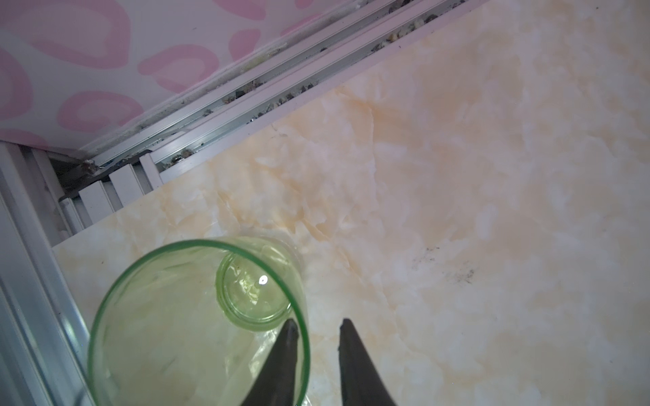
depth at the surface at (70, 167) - 21.1 centimeters
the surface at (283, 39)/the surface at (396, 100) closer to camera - the surface at (396, 100)
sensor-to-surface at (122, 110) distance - 20.3 centimeters
